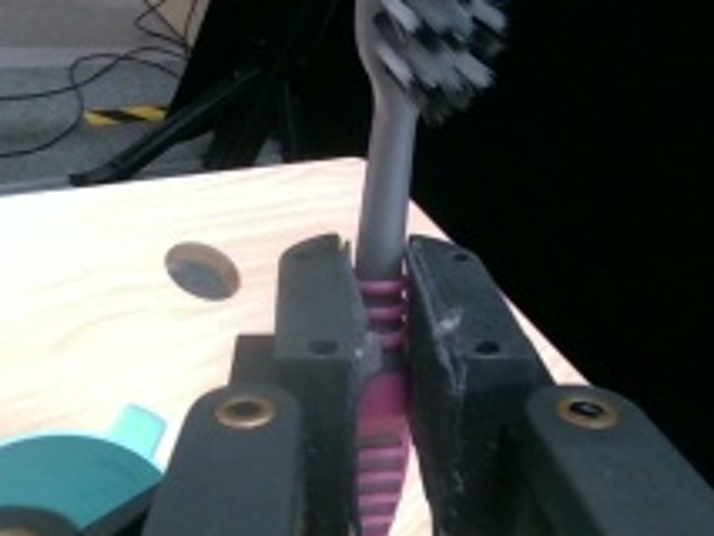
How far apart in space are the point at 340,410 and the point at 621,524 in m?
0.03

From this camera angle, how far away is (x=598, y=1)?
1130 millimetres

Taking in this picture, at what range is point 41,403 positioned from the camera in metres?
0.34

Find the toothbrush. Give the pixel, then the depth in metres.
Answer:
[390,169], 0.098 metres

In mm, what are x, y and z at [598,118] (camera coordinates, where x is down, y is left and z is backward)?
(-235, -377, -1166)

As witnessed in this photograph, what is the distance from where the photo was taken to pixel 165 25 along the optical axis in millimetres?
2109

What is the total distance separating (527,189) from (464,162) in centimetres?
12.9

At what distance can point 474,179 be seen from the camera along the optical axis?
4.326 feet

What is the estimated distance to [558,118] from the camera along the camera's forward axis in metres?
1.20

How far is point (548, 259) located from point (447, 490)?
48.02 inches

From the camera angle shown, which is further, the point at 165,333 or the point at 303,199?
the point at 303,199

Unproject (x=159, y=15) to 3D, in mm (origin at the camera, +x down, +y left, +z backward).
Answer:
(-754, 589, -2110)

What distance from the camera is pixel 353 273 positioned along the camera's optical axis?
3.87 inches

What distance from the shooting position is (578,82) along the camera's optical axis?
3.844 ft

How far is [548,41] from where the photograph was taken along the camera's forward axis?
3.900 ft

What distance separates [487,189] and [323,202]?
77.0cm

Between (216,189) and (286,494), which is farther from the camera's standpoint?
(216,189)
